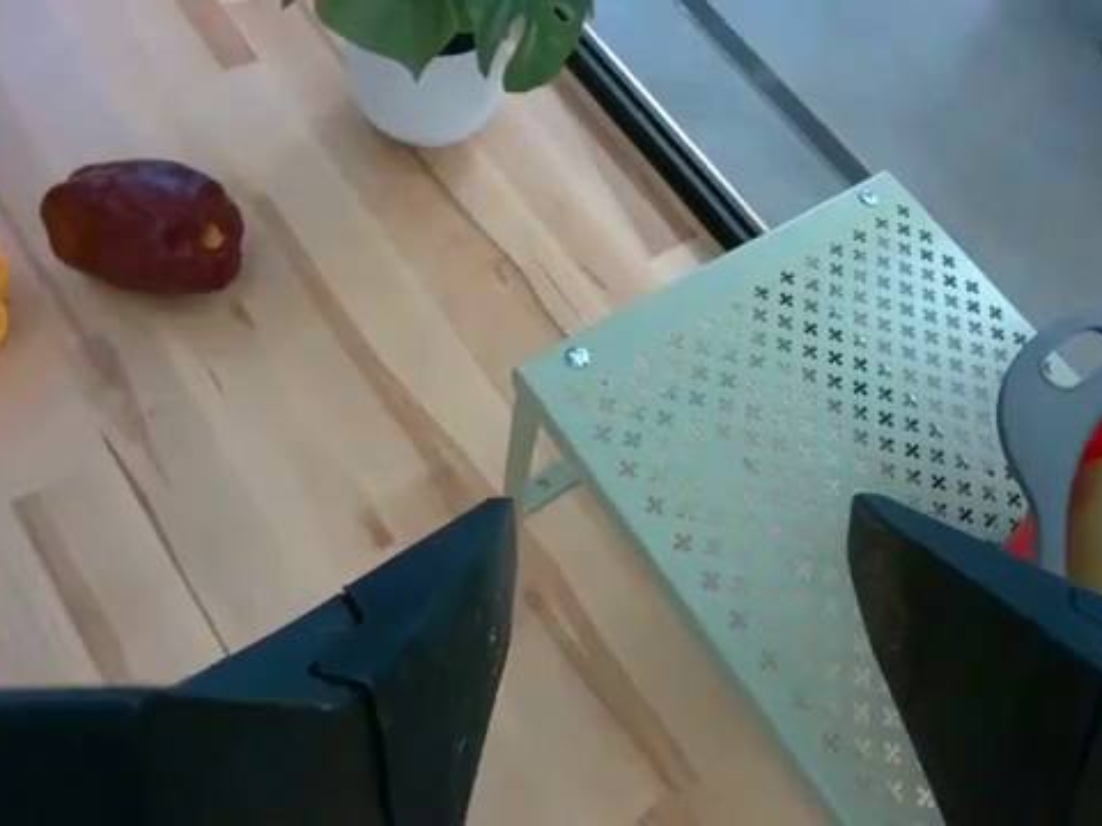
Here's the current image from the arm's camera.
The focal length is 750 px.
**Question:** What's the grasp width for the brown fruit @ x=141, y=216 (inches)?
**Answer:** ~2.4 inches

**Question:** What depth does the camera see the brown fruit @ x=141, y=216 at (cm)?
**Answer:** ~35.1 centimeters

